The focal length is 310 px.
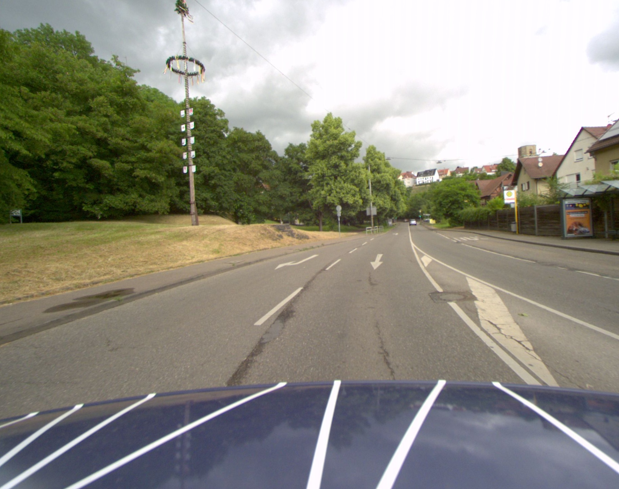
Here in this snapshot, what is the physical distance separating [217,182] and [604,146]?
126ft

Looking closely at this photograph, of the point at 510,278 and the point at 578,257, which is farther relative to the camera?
the point at 578,257

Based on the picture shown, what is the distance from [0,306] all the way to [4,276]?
2.48 metres

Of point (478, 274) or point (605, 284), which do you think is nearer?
point (605, 284)

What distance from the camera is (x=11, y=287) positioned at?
7982mm

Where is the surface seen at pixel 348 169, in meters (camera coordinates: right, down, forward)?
(5.01, -9.22, 37.12)

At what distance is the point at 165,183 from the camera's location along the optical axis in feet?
115

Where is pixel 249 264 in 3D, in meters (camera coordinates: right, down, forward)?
(-2.34, 0.78, 12.90)

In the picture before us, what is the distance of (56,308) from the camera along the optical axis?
7.05m

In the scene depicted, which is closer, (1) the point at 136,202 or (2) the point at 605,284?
(2) the point at 605,284

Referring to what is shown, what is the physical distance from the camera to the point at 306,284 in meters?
8.95

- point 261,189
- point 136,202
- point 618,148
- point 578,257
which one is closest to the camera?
point 578,257

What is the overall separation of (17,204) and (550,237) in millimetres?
35313

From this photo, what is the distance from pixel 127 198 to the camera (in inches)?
1204

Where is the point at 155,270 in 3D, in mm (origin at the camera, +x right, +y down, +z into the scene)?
(-5189, 864, 11243)

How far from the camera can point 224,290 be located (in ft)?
27.8

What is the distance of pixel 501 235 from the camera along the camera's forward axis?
2290cm

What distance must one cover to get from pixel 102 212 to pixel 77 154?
5261mm

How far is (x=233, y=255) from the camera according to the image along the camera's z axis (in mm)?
15930

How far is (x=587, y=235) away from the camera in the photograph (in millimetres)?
15047

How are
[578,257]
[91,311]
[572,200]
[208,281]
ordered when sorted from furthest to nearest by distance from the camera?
1. [572,200]
2. [578,257]
3. [208,281]
4. [91,311]

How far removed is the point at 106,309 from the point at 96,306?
1.70ft

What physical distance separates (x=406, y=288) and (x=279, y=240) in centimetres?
1505
